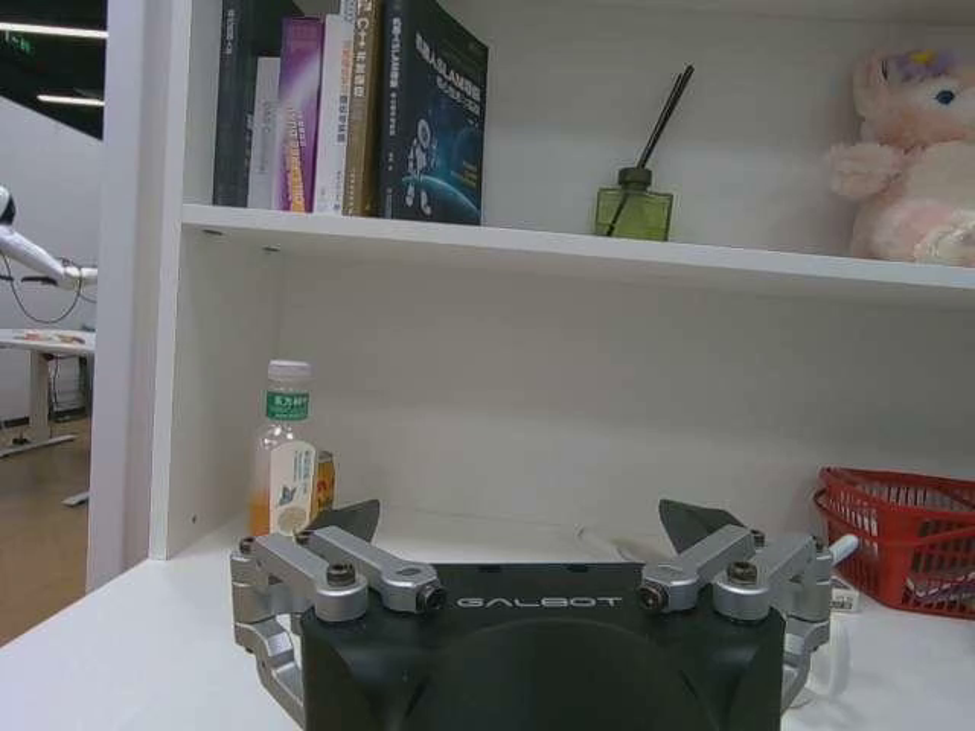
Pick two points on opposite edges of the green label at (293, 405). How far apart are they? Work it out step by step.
Real size ~ 3.8 cm
Endpoints: (267, 405), (308, 405)
Size in the image = 308 - 267 = 41 px
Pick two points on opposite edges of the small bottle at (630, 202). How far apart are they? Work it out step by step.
Real size ~ 8.7 cm
Endpoints: (598, 200), (672, 205)
Size in the image = sqrt((672 - 598)**2 + (205 - 200)**2) = 74 px
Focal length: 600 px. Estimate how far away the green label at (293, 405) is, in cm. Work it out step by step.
Depth = focal length * real size / size in the image = 600 * 3.8 / 41 = 55.6 cm
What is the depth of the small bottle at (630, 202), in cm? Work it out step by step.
Depth = focal length * real size / size in the image = 600 * 8.7 / 74 = 70.5 cm
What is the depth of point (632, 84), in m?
0.734
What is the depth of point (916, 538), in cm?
59.1
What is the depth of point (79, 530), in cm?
240.1
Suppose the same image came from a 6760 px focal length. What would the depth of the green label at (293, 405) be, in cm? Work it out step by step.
Depth = focal length * real size / size in the image = 6760 * 3.8 / 41 = 626.5 cm
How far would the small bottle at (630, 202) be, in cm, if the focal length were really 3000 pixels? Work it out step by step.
Depth = focal length * real size / size in the image = 3000 * 8.7 / 74 = 352.7 cm
